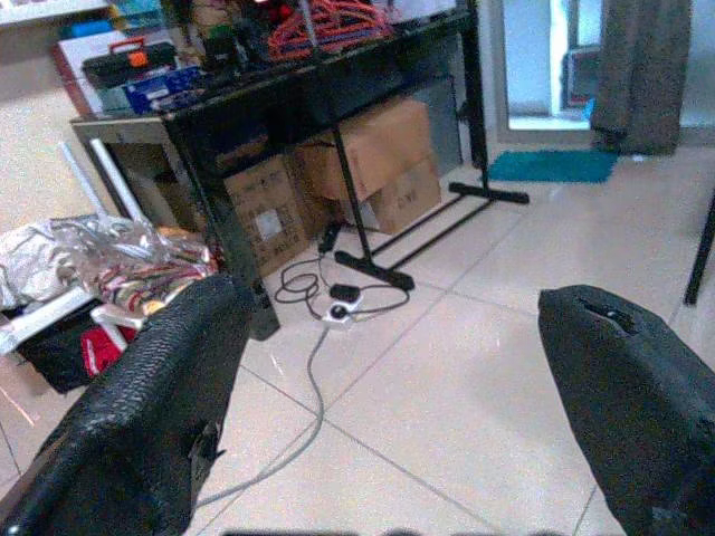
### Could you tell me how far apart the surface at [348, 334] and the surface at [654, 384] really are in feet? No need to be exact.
4

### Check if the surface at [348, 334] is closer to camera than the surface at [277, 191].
yep

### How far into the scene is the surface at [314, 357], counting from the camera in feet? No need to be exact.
4

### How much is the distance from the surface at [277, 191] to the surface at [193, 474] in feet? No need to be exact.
5

